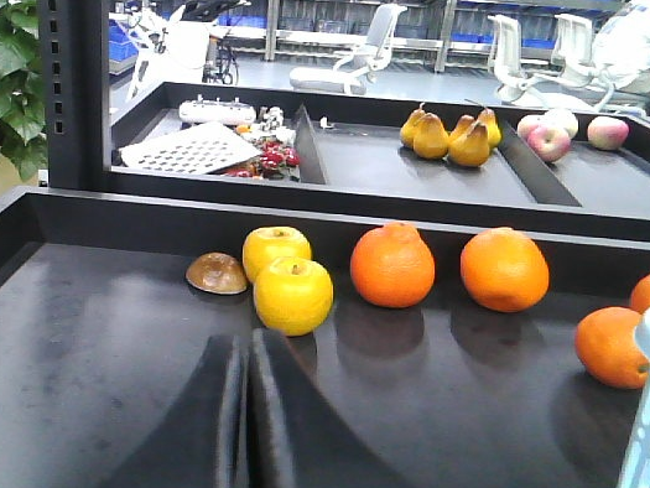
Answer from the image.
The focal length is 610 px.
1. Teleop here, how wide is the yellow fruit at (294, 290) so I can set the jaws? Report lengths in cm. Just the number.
8.5
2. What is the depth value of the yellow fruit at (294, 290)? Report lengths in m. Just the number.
0.657
